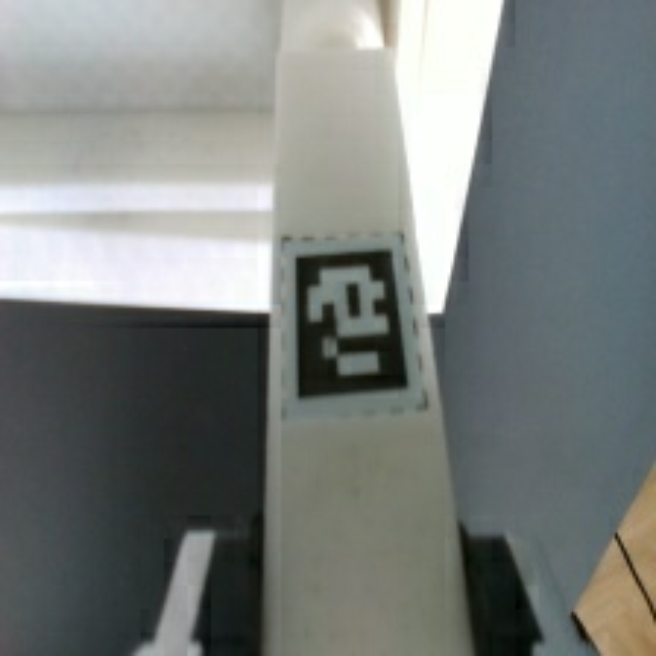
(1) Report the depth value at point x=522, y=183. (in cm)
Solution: 19.4 centimeters.
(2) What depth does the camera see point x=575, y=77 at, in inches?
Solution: 6.9 inches.
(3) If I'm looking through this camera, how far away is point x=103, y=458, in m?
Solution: 0.264 meters.
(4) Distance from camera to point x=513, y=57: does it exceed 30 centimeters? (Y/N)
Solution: N.
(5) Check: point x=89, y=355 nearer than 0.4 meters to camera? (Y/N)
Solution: Y.
